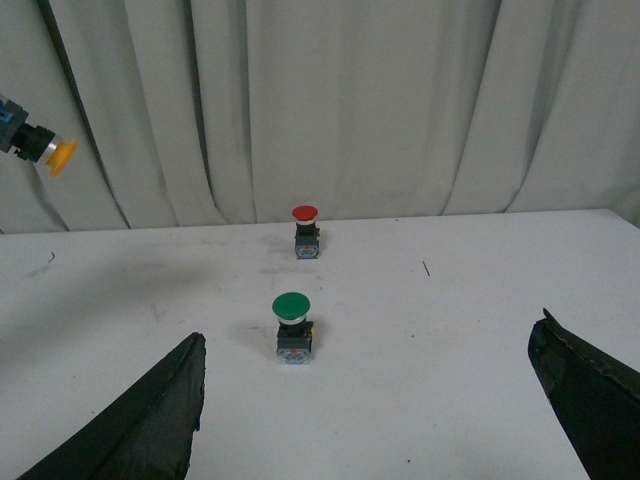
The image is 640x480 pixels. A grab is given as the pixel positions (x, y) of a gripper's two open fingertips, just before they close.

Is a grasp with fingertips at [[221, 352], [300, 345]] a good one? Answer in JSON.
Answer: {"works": false, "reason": "slips"}

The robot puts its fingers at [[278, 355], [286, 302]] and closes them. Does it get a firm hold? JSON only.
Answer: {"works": true}

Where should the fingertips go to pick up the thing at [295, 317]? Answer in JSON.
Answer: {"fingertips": [[265, 325], [321, 327]]}

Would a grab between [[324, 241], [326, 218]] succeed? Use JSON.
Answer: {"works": false, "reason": "slips"}

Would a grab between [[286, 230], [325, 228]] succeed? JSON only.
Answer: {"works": true}

